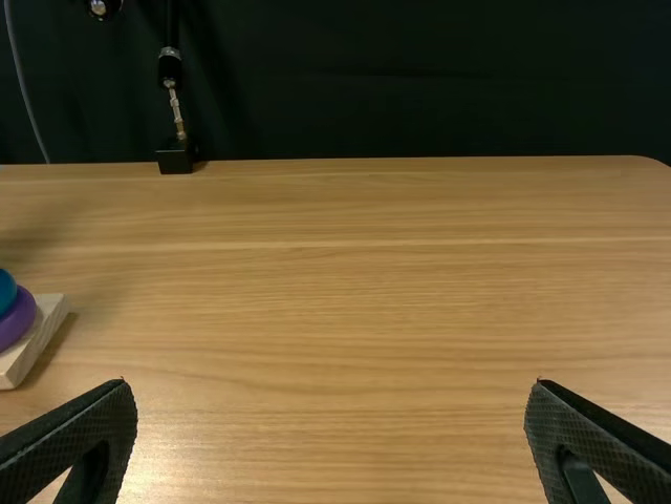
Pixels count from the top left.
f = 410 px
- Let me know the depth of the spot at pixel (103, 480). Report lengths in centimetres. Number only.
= 8.3
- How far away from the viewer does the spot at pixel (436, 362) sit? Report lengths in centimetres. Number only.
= 29.0
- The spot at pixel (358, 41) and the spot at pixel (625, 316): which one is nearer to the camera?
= spot at pixel (625, 316)
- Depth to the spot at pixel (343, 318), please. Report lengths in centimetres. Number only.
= 32.9
